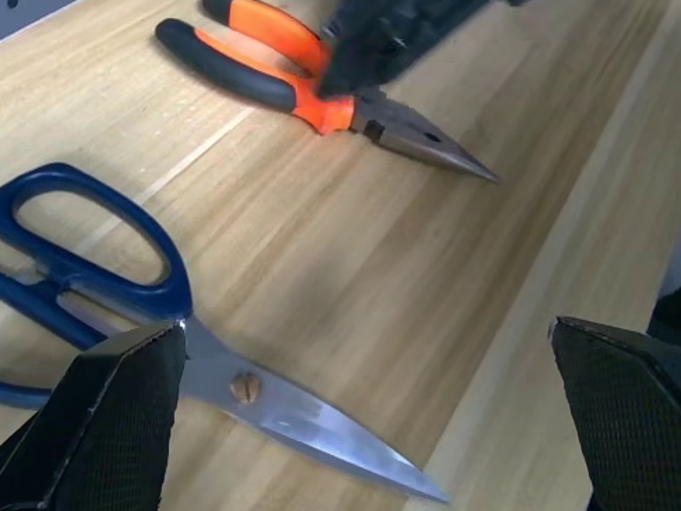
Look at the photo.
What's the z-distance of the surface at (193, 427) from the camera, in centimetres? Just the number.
16.7

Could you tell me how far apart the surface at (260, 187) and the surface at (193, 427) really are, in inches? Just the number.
3.9

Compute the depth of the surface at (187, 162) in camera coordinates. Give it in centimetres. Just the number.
22.2

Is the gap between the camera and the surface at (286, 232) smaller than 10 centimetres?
No.

